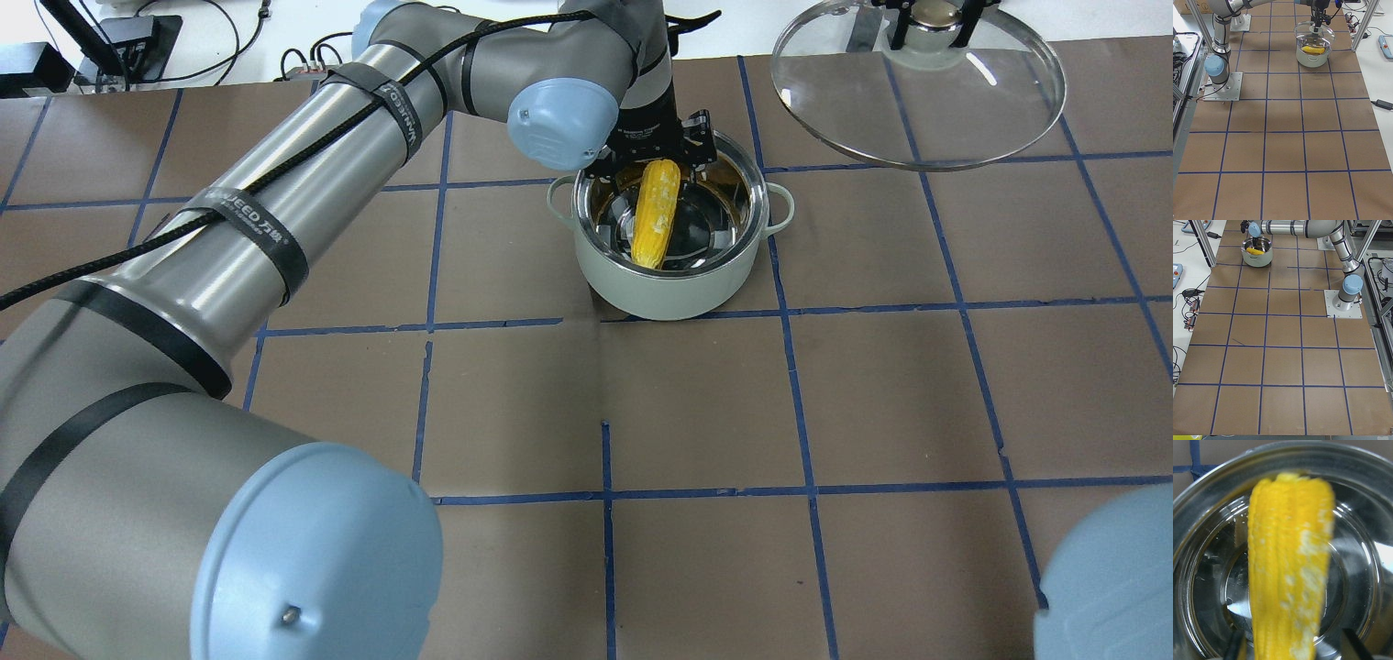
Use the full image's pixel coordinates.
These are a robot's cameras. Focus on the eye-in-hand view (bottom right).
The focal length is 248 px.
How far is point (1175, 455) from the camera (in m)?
0.251
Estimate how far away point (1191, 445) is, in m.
0.252
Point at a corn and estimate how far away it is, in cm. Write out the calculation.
Location: (1288, 584)
Opposite edges: (1248, 575), (1327, 577)
Span in the image = √((1327 - 1248)² + (577 - 575)²) = 79 px
Actual span ≈ 6.0 cm
Depth = focal length · actual span / span in the image = 248 · 6.0 / 79 = 18.8 cm
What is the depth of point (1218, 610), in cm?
24.1
